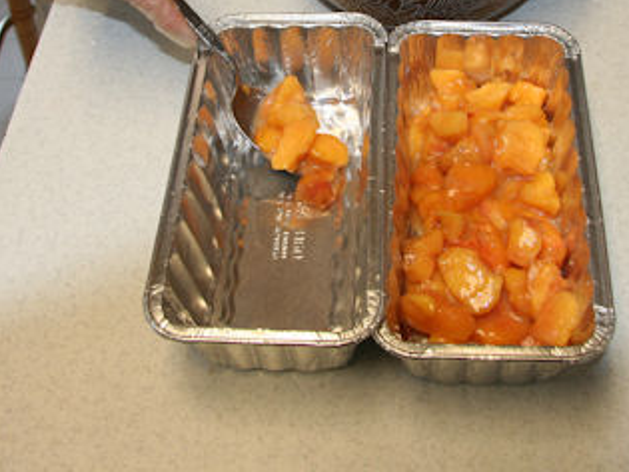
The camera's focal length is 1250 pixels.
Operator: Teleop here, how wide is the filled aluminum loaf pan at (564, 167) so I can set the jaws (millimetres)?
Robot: 109
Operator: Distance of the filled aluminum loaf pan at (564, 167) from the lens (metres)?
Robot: 0.665
